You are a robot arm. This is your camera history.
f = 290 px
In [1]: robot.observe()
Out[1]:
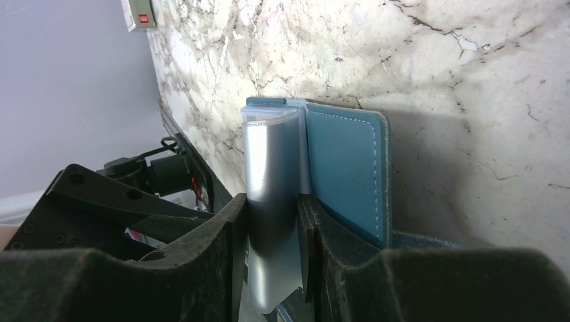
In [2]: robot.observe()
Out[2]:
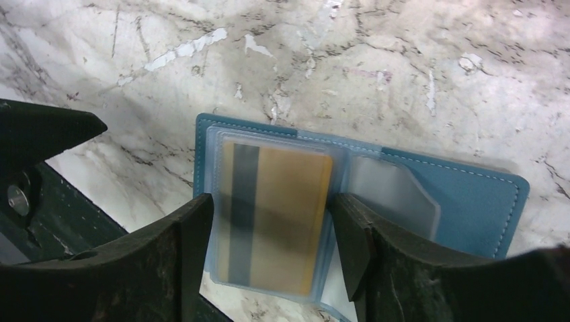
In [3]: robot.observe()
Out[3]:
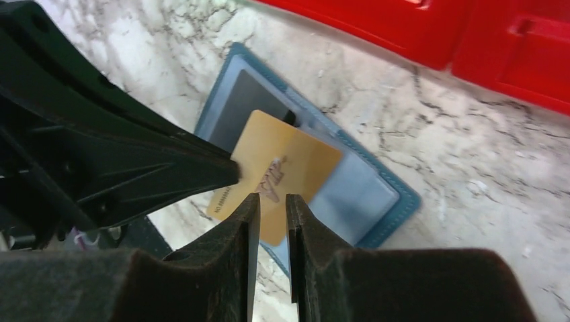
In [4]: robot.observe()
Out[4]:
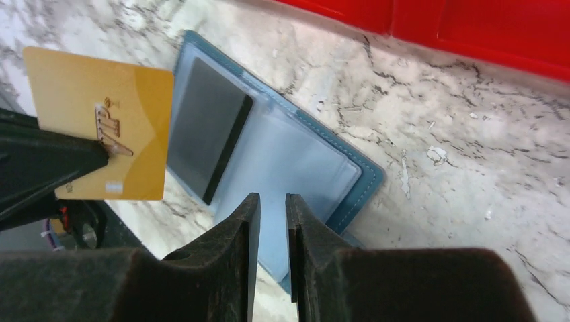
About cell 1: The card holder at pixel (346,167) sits 0.109 m from the camera.
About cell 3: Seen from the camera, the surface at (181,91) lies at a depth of 0.246 m.
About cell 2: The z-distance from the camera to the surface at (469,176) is 0.124 m.
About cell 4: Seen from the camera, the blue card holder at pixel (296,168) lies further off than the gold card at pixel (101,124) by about 0.029 m.
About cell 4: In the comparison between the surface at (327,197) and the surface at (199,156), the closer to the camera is the surface at (327,197).
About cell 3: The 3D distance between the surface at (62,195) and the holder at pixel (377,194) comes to 0.153 m.
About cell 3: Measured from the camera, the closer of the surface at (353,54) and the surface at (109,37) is the surface at (353,54).
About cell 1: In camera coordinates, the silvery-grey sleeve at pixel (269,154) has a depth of 0.127 m.
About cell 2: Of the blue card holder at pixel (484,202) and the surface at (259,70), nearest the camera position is the blue card holder at pixel (484,202).
